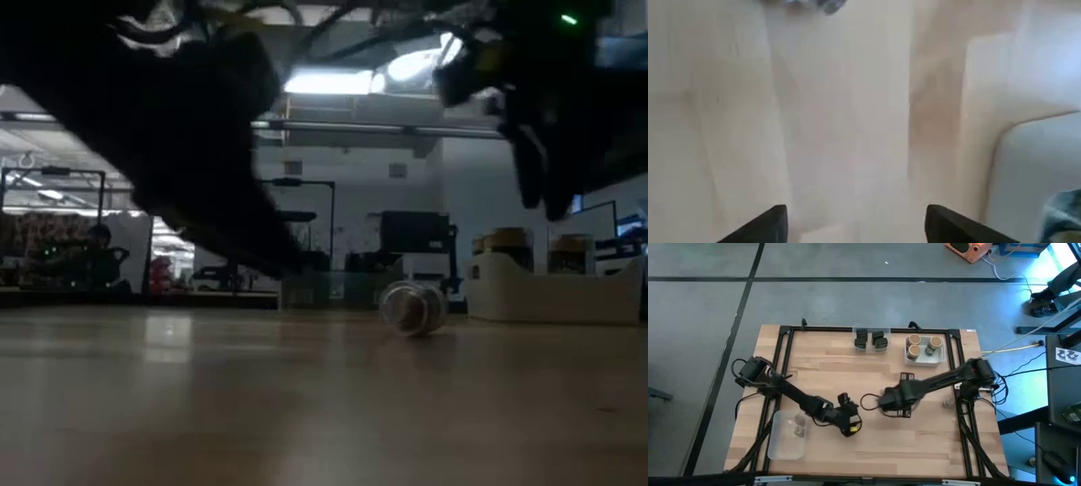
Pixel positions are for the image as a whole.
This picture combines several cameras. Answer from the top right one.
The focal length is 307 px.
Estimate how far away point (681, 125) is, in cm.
17.0
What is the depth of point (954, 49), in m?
0.21
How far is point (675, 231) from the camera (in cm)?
19.2
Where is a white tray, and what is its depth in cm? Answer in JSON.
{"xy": [1041, 177], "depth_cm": 23.6}
